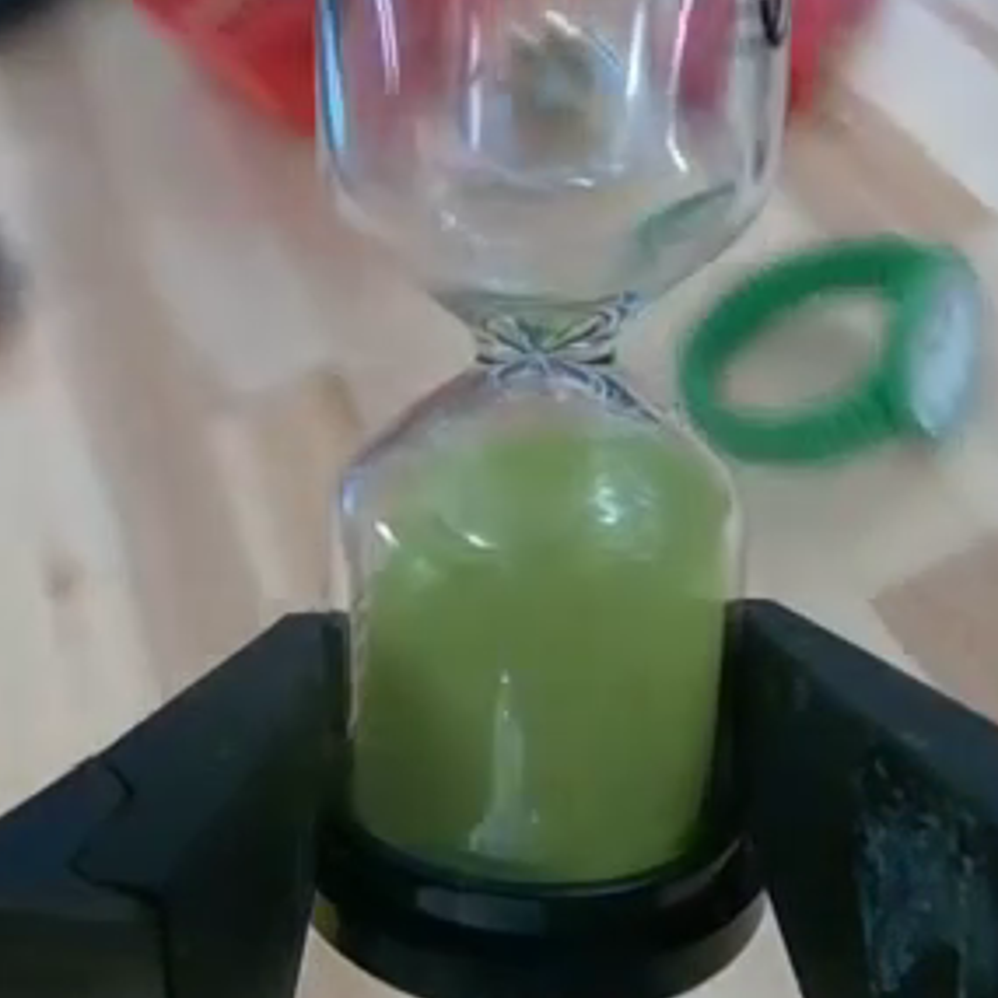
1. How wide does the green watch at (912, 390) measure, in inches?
2.8 in
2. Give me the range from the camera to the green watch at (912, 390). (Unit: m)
0.249 m
